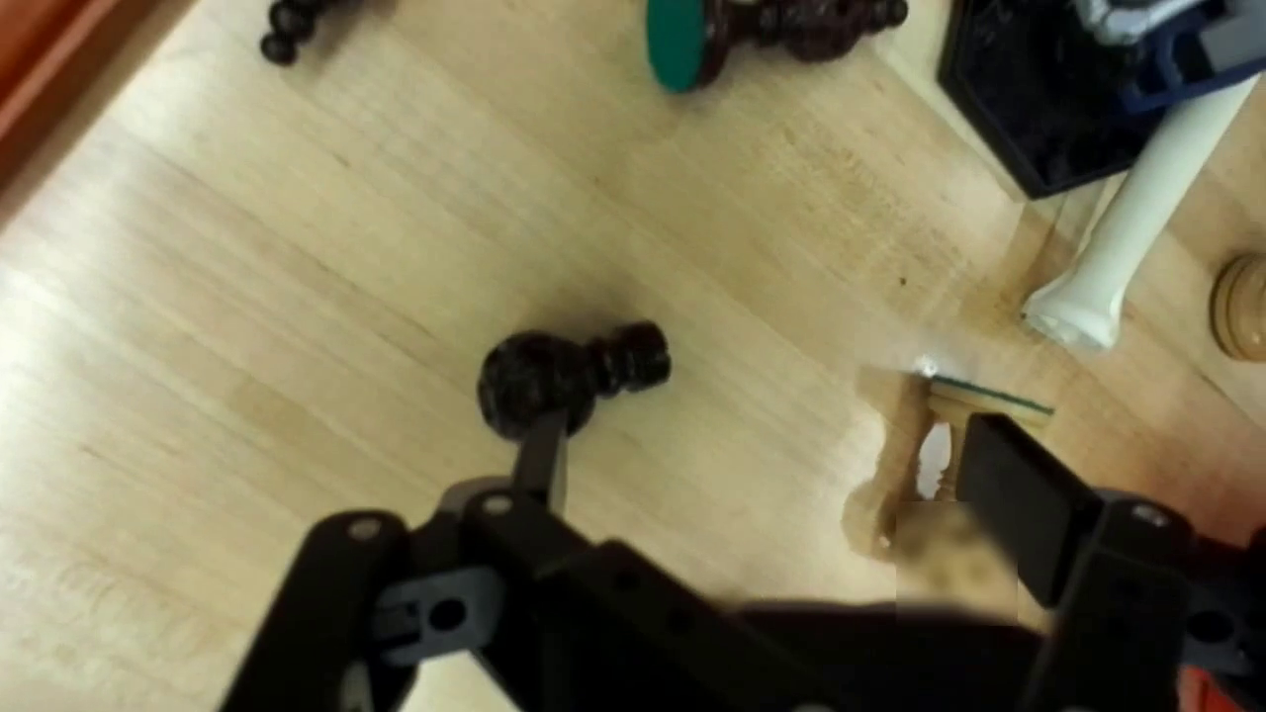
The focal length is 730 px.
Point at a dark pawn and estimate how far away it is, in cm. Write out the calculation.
Location: (547, 374)
Edges: (478, 391), (670, 368)
Apparent span = √((670 − 478)² + (391 − 368)²) = 193 px
True span ≈ 4.5 cm
Distance = focal length × true span ÷ apparent span = 730 × 4.5 ÷ 193 = 17.0 cm
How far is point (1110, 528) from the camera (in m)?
0.111
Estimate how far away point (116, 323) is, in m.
0.156
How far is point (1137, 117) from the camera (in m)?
0.209
